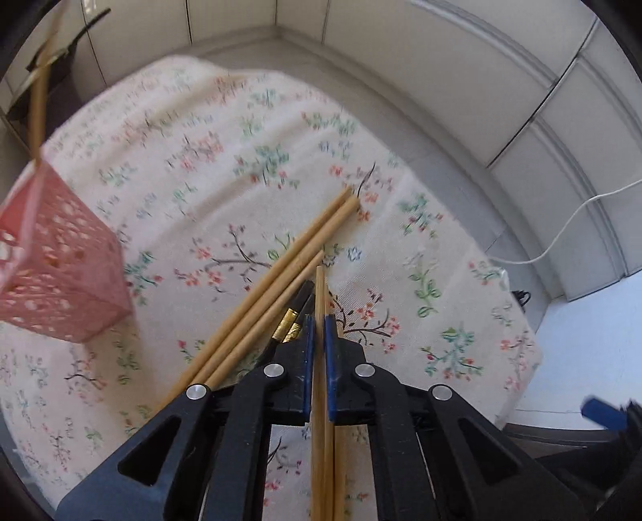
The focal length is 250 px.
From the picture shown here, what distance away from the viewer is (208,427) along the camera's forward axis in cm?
5.9

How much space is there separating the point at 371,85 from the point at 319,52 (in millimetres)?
304

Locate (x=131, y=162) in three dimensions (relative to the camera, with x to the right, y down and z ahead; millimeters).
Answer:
(-184, -97, 173)

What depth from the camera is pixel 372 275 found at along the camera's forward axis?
16.3cm

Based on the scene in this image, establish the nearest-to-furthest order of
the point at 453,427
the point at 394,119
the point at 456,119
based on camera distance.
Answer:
the point at 453,427
the point at 456,119
the point at 394,119

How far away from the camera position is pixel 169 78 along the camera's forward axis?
220 mm

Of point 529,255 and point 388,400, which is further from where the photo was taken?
point 529,255

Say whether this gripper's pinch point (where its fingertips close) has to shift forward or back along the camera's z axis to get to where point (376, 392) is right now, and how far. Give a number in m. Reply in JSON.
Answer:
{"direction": "back", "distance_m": 0.061}

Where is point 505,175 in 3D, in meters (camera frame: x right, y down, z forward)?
(0.448, -0.212, 0.451)

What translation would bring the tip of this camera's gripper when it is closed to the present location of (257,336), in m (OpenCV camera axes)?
(-0.037, 0.009, 0.005)

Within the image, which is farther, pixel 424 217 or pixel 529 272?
pixel 529 272

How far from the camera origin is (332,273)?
0.526 ft

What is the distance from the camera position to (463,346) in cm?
15.1

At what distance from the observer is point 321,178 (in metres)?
0.18

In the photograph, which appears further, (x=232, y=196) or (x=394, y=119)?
(x=394, y=119)

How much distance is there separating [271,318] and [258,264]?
3.7cm

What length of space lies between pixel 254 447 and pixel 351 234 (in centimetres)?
14.6

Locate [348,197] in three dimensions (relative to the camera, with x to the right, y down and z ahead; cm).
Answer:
(2.1, -4.8, 18.0)

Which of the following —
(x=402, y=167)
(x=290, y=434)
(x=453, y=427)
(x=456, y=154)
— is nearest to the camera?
(x=453, y=427)

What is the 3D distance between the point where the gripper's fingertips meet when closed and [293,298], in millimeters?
27

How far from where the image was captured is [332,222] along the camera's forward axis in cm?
16.9

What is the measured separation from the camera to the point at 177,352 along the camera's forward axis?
0.425 ft

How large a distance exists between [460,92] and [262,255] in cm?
61.2

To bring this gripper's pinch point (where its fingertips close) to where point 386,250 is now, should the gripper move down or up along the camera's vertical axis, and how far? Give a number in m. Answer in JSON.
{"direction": "up", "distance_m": 0.043}

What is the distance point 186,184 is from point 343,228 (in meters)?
0.13

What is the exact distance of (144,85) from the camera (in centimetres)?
21.5

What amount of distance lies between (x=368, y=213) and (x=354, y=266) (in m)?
0.04
